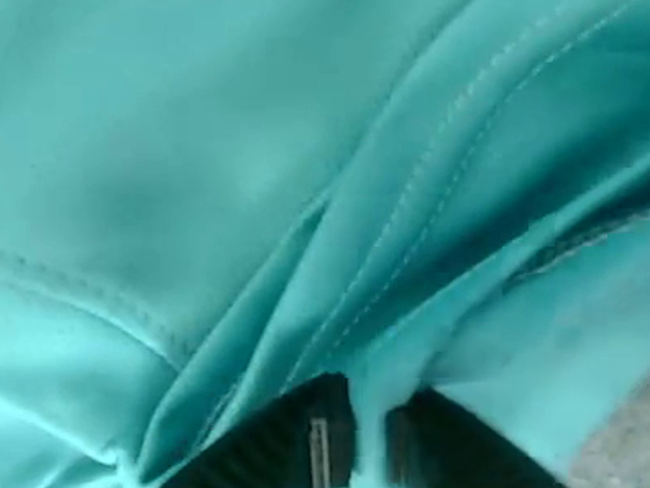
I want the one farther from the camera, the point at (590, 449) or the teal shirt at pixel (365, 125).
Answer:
the point at (590, 449)
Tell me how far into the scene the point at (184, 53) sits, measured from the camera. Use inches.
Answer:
4.3 in
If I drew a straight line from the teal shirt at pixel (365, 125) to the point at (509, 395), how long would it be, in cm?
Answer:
5.8 cm
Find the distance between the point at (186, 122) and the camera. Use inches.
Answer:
4.5 in
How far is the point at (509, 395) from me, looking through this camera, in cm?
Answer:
13.7 cm
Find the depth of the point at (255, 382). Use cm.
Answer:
12.8 cm
